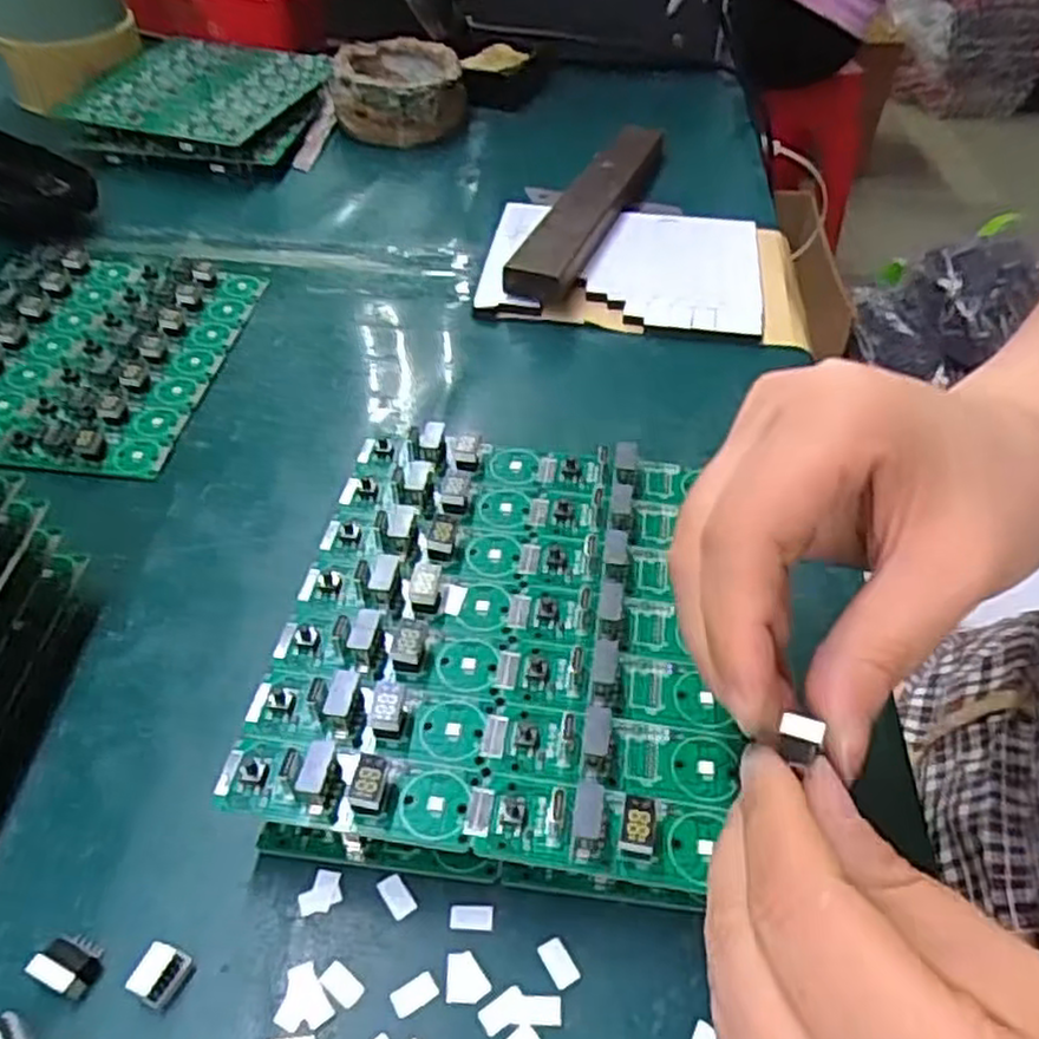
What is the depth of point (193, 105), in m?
0.54
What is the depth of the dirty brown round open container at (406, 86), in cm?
56.7
